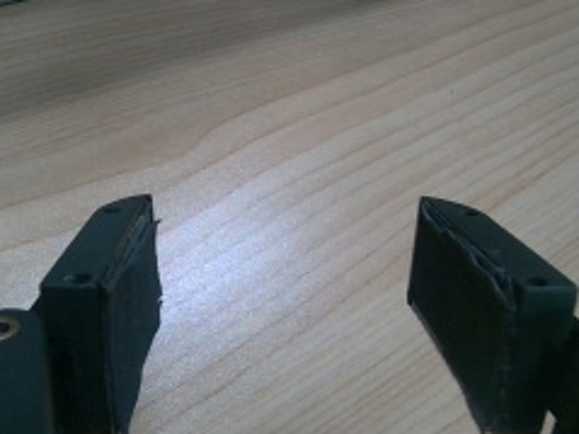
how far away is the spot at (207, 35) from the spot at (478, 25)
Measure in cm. About 13.5 centimetres.
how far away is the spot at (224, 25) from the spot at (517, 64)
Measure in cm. About 13.7 centimetres.
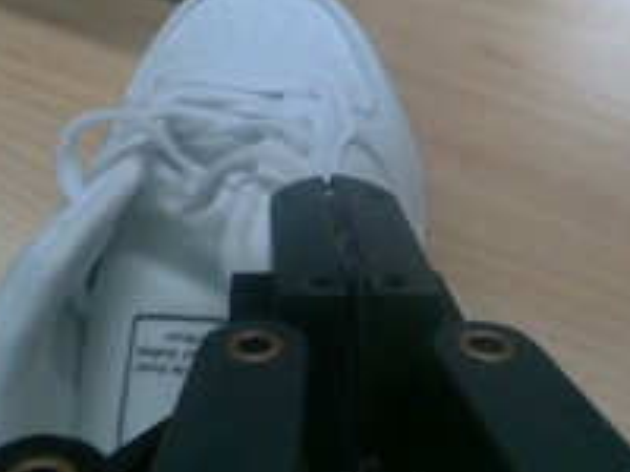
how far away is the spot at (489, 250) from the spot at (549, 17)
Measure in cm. About 13.6 centimetres.
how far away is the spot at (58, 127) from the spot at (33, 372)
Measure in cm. About 20.1 centimetres.
